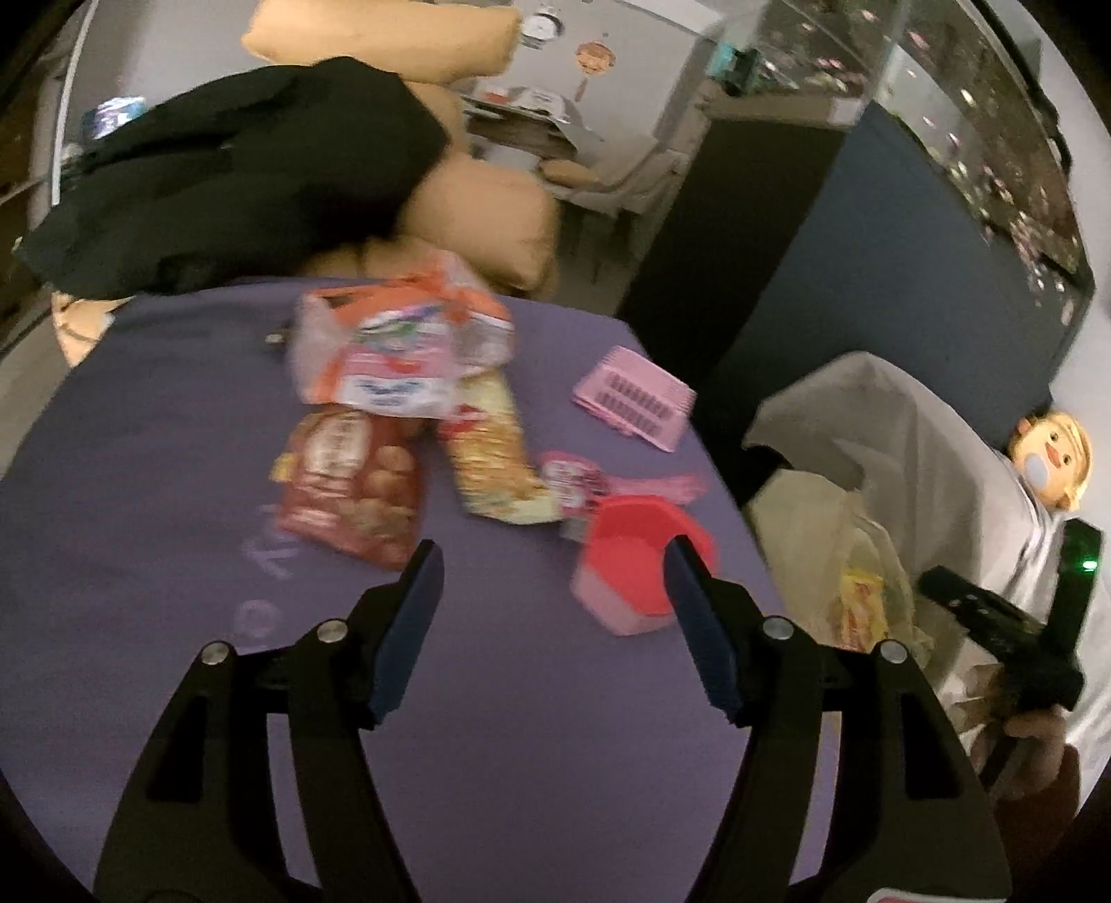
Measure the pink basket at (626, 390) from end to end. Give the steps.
Actual size ≈ 7.7 cm
Edges: (593, 370), (685, 427)
Size in pixels = sqrt((685 - 593)^2 + (427 - 370)^2) = 108 px
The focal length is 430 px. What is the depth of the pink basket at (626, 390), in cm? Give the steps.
Distance from the camera = focal length * actual size / size in pixels = 430 * 7.7 / 108 = 30.7 cm
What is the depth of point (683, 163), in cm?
236.5
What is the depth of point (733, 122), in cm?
51.4
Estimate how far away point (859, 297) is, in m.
0.392
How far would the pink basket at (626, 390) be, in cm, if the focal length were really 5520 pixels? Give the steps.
Distance from the camera = focal length * actual size / size in pixels = 5520 * 7.7 / 108 = 393.6 cm
